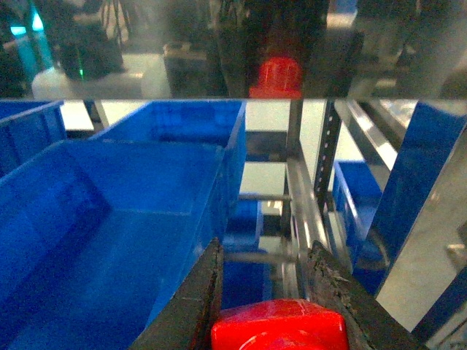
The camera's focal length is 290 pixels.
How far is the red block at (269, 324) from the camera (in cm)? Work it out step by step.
Real size ~ 3.2 cm
Endpoints: (214, 324), (344, 324)
Apparent size = 344 - 214 = 130 px
Depth = focal length * real size / apparent size = 290 * 3.2 / 130 = 7.1 cm
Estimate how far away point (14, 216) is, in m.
0.47
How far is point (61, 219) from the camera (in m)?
0.57
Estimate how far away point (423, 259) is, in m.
0.15
